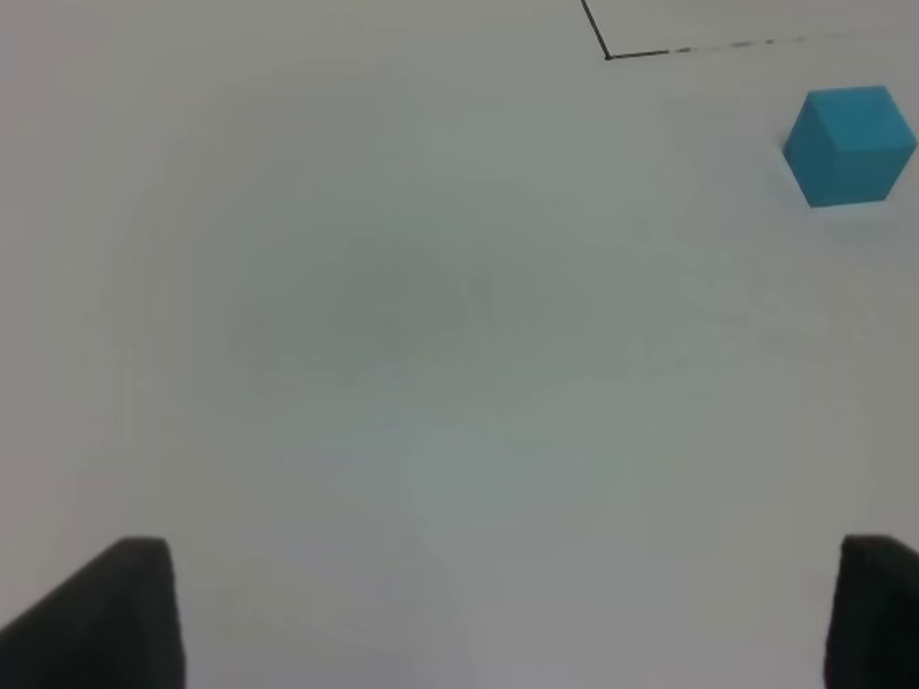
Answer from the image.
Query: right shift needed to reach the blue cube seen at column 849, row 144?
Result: yes
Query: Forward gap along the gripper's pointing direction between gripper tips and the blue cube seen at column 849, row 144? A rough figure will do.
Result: The approach depth from the fingertips to the blue cube seen at column 849, row 144 is about 34 cm.
